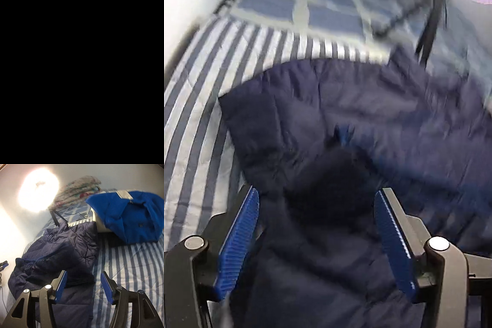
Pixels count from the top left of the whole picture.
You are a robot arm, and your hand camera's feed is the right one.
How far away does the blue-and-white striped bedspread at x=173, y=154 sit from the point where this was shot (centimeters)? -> 21.3 centimeters
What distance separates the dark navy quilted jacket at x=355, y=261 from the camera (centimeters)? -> 21.8 centimeters
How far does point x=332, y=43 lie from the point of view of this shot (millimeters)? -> 419 millimeters
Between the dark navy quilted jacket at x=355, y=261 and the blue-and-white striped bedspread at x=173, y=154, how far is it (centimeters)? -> 19.1 centimeters
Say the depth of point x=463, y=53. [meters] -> 0.722 meters
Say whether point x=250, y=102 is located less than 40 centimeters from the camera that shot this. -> yes
